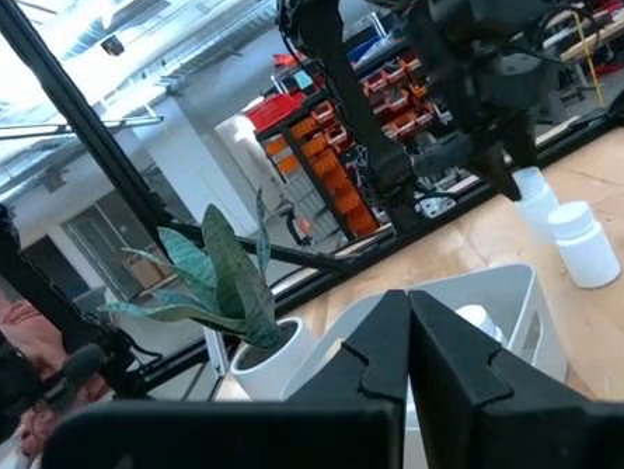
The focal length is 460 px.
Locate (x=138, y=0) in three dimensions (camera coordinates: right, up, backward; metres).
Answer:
(-1.352, 1.832, -3.670)

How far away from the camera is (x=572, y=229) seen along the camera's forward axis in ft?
1.199

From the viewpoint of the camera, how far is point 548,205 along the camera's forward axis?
423 mm

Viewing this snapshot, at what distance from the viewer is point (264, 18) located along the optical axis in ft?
14.817

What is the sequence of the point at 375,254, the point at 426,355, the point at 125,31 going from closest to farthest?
the point at 426,355
the point at 375,254
the point at 125,31

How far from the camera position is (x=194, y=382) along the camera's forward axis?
0.797m

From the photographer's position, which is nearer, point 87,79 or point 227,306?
point 227,306

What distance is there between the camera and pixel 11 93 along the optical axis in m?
4.048

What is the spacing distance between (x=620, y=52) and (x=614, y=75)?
20.3 cm

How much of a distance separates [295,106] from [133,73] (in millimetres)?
2534

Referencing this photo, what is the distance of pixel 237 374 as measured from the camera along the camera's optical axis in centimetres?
48.5

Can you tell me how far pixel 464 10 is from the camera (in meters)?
0.353

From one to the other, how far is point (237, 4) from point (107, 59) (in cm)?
128.0

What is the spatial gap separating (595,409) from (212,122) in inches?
196.95

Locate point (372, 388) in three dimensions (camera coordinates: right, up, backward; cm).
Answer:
(0.8, -2.1, -6.0)

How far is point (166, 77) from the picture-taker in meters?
4.697

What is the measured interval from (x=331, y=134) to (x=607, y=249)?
2.279 metres

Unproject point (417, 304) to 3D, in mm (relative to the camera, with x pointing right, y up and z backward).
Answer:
(22, -15, -94)

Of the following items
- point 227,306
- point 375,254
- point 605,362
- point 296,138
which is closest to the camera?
point 605,362

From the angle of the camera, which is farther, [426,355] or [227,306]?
[227,306]

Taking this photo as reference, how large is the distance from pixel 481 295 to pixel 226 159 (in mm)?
4662

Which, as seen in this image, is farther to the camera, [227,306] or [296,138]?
[296,138]

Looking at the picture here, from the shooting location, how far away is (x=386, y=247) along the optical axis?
30.16 inches
